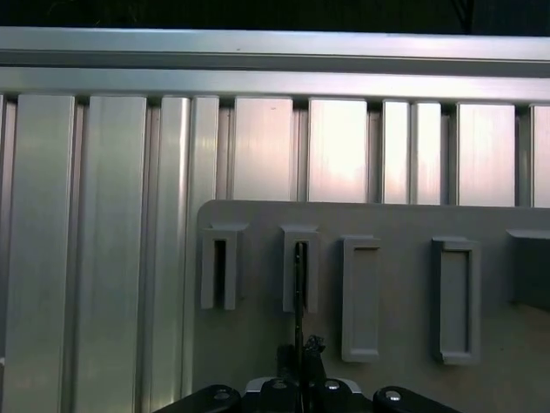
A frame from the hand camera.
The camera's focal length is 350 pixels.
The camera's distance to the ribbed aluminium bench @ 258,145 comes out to 18.3 cm.
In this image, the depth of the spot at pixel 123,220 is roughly 18.1 cm.
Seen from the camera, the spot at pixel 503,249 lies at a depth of 17.6 cm.
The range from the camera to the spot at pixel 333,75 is 18.6 cm.
